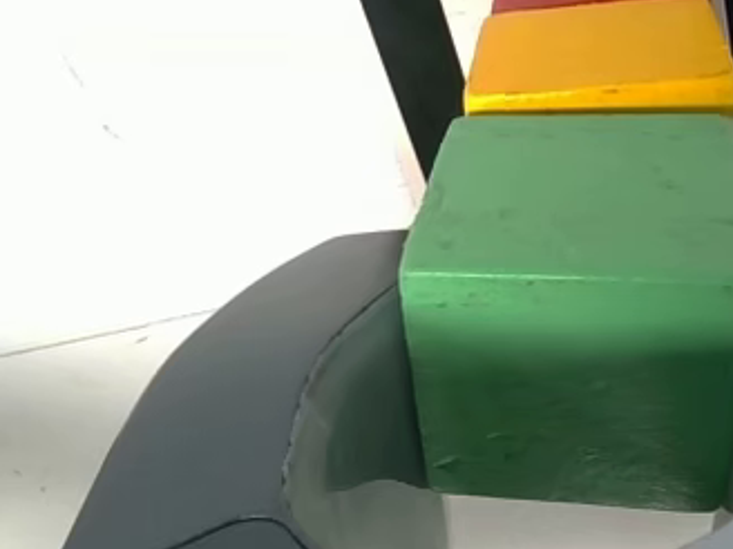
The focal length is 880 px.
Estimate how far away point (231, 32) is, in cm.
21.1
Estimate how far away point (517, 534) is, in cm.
29.8
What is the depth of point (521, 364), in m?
0.101
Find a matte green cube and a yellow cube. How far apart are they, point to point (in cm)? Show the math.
Matte green cube: pixel (579, 275), depth ≈ 9.5 cm
Yellow cube: pixel (644, 52), depth ≈ 13.5 cm
Difference across the image ≈ 4.1 cm
Depth difference = 13.5 - 9.5 = 4.0 cm
Straight-line distance = √(difference across the image² + depth difference²) = √(4.1² + 4.0²) = 5.7 cm
